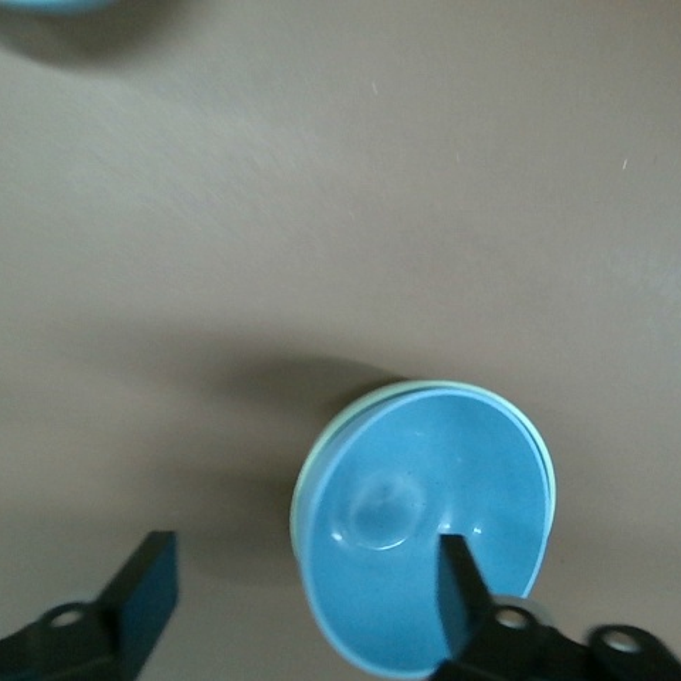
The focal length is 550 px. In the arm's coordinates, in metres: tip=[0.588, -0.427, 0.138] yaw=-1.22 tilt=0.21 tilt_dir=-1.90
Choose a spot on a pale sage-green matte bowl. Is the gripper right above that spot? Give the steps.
Pale sage-green matte bowl: at (345, 414)
Spot straight below the gripper: (281, 405)
Error right in the picture: about 0.027 m
Error up in the picture: about 0.010 m
Picture right, in the arm's axes = (cos(yaw), sin(yaw)) = (cos(-1.22), sin(-1.22)) = (0.344, -0.939)
Picture up, in the arm's axes = (-sin(yaw), cos(yaw)) = (0.939, 0.344)
Move = error right * picture right + error up * picture up = 0.027 * (0.344, -0.939) + 0.010 * (0.939, 0.344) = (0.019, -0.022) m
New position = tip + move = (0.588, -0.427) + (0.019, -0.022) = (0.607, -0.449) m
Length of the move = sqrt(0.019^2 + (-0.022)^2) = 0.029 m
Lined up (within 0.02 m)? 0.029 >= 0.02, so no
